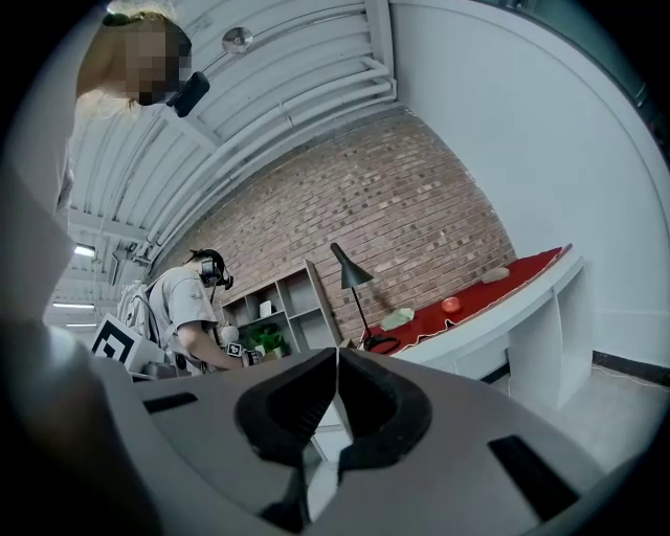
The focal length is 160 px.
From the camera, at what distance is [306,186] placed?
1.244 m

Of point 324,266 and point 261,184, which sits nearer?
point 324,266

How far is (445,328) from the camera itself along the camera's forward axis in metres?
0.468

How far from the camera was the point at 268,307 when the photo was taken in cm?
112.5

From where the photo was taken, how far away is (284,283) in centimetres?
112.3

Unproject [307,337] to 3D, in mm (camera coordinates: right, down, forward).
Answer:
(-218, 480, 1088)

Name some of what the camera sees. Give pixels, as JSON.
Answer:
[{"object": "desk", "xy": [523, 305]}]

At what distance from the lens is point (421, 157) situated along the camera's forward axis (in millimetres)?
1026

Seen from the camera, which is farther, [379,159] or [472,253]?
[379,159]

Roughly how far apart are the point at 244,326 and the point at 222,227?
3.624ft

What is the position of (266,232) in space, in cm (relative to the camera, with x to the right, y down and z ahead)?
(-61.9, -33.9, 129.2)

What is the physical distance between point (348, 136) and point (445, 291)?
1.547 metres

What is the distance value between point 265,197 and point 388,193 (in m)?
1.108

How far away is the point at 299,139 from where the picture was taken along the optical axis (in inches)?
51.03

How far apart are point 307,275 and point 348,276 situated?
0.549 m

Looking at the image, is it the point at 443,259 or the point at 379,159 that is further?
the point at 379,159

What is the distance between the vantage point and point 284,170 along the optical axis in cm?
133.3

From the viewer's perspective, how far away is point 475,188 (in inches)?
35.38
